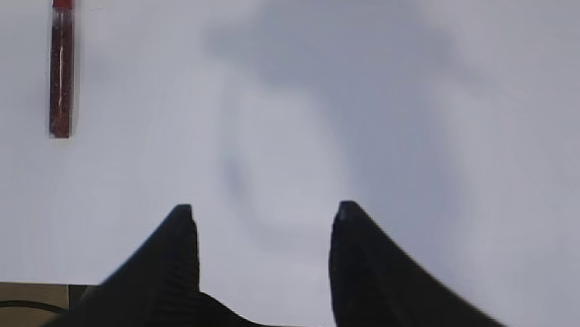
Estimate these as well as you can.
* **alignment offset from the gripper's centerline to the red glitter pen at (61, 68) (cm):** 14 to the left / 5 down
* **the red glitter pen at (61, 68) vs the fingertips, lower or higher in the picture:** higher
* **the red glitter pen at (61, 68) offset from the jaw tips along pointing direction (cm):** 25
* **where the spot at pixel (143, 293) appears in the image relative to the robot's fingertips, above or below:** below
